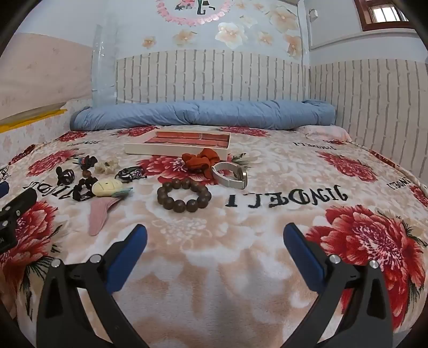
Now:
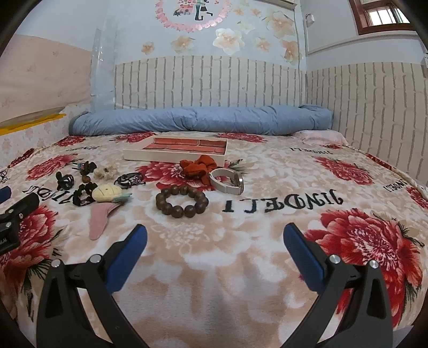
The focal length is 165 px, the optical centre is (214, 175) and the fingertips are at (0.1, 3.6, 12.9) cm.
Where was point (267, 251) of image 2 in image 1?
[271, 247]
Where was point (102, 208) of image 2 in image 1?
[102, 203]
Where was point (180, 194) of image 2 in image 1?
[183, 188]
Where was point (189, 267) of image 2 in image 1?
[191, 264]
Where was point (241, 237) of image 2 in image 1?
[245, 233]
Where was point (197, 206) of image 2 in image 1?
[200, 200]
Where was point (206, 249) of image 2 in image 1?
[209, 245]
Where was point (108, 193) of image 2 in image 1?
[108, 188]
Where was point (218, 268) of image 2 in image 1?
[221, 265]
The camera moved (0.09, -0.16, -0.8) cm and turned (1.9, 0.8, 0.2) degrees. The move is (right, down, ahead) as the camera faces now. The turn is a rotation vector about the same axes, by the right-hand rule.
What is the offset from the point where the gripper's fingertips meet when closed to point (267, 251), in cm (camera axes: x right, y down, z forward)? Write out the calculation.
In image 1: (271, 247)
Lens distortion: too large to triangulate
Depth ≈ 18.1 cm
Right of the camera ≈ 6.6 cm
Down from the camera ≈ 9.3 cm
Offset = (right, down, depth) − fingertips = (6.6, 9.3, 18.1) − (0.1, 3.6, 12.9) = (6.5, 5.7, 5.2) cm
Would closing now pinch that exact spot? no
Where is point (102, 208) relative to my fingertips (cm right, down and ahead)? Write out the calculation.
In image 1: (102, 203)
Lens distortion: too large to triangulate
Depth ≈ 21.5 cm
Right of the camera ≈ -17.8 cm
Down from the camera ≈ 5.3 cm
Offset = (right, down, depth) − fingertips = (-17.8, 5.3, 21.5) − (0.1, 3.6, 12.9) = (-17.9, 1.7, 8.6) cm
Would closing now pinch that exact spot? no
